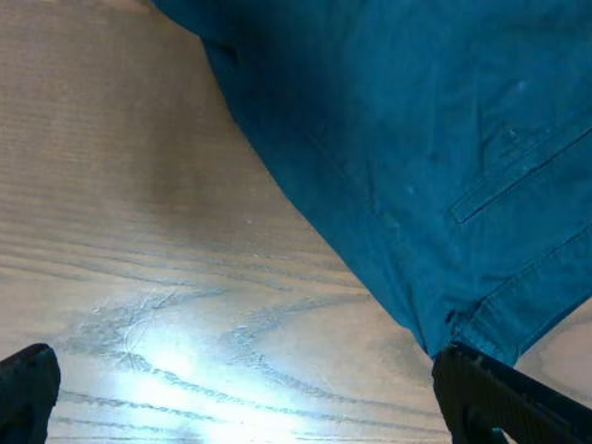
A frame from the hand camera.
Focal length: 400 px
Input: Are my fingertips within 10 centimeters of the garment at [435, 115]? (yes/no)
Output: No.
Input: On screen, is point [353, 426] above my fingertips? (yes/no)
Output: No.
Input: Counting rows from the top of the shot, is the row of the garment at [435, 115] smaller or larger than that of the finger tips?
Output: Smaller.
